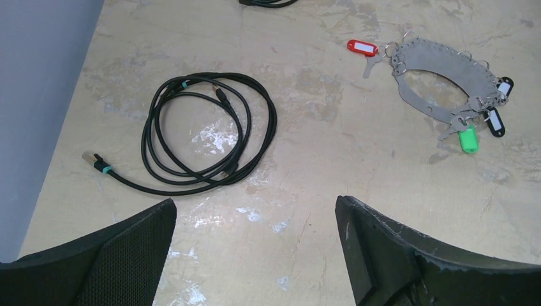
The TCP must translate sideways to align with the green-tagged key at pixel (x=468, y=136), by 11.6 in right.
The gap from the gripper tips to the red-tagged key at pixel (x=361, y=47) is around 14.6 in.
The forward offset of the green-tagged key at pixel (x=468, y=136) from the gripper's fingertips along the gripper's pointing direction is 8.1 in.
